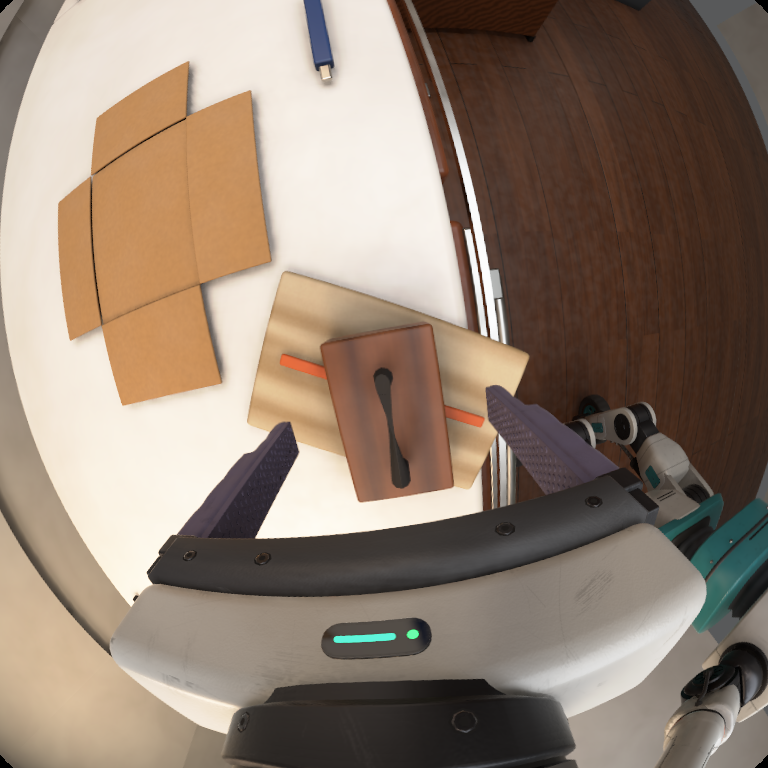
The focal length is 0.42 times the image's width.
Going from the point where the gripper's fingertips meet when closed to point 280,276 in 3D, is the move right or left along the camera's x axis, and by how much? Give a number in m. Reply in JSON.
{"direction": "left", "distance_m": 0.089}

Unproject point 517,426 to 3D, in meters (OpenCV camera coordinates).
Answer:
(0.066, 0.021, 0.149)

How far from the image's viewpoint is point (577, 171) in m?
0.970

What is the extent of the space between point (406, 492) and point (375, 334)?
12.6cm

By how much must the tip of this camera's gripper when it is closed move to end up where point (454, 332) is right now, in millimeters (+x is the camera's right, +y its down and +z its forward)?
(53, -66, 45)

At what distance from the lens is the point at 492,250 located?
107.3 centimetres

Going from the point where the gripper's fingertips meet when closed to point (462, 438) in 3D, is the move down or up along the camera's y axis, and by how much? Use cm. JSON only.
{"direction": "down", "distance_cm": 2.4}

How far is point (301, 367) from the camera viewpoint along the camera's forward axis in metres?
0.254

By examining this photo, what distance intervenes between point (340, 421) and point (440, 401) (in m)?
0.074

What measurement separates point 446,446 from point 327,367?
10.5 centimetres

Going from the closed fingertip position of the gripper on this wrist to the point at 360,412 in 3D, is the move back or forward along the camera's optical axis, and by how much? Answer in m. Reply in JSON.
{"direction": "forward", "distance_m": 0.024}

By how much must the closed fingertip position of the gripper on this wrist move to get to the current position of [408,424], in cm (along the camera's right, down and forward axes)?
(1.4, 0.5, 2.5)

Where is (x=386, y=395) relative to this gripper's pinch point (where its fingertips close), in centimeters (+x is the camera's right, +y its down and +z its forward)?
(-0.2, -1.7, -0.2)

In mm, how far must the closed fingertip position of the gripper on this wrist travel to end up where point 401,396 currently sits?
27

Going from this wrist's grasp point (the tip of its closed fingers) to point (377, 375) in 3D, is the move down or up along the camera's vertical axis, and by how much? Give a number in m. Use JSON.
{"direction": "up", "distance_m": 0.030}

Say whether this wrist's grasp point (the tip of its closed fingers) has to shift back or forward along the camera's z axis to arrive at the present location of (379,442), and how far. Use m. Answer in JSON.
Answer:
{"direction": "forward", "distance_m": 0.029}

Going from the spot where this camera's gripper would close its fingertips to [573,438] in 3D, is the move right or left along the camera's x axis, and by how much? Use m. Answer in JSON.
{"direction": "right", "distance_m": 0.073}

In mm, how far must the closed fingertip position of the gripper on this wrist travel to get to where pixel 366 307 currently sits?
95

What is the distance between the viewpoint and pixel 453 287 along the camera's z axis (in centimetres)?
25.0

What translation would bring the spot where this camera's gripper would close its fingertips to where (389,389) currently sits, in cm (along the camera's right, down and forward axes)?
(0.0, -2.1, -0.3)
